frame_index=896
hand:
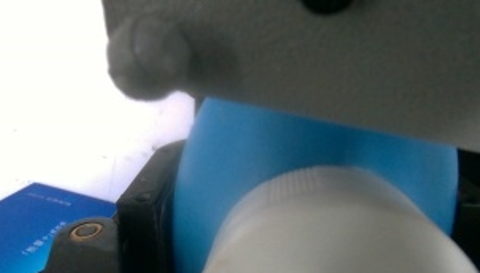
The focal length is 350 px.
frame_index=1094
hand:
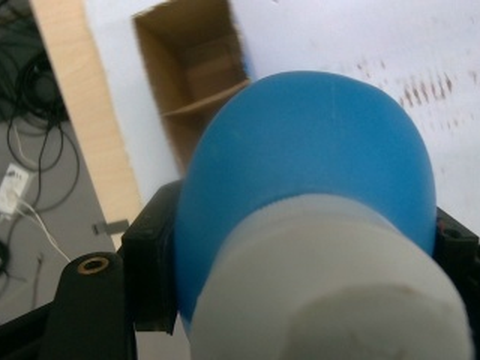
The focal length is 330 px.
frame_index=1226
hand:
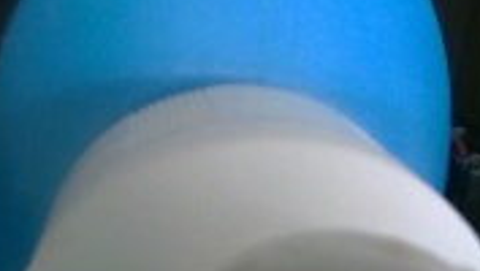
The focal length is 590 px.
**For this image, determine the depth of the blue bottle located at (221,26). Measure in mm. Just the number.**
61

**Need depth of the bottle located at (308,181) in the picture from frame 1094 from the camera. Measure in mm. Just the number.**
81

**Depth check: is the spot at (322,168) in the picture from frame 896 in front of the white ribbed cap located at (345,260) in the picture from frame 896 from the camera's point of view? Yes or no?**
no

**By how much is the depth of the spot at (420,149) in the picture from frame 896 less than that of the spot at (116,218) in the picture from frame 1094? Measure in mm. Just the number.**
484

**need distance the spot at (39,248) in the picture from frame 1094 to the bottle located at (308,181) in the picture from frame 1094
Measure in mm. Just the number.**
1586

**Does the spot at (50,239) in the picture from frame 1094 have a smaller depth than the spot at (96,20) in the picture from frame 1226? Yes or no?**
no

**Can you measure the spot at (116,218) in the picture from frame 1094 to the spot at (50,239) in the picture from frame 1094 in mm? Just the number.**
1002

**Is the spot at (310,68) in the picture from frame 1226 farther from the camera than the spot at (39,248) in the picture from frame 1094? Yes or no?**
no

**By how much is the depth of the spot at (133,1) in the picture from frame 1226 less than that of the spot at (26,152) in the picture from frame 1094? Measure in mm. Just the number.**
1251

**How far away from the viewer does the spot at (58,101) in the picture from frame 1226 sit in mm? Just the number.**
63

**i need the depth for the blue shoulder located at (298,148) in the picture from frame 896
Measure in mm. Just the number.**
80

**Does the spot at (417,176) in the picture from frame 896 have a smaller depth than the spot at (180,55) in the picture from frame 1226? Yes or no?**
no

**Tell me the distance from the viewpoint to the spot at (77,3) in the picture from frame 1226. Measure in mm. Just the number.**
62

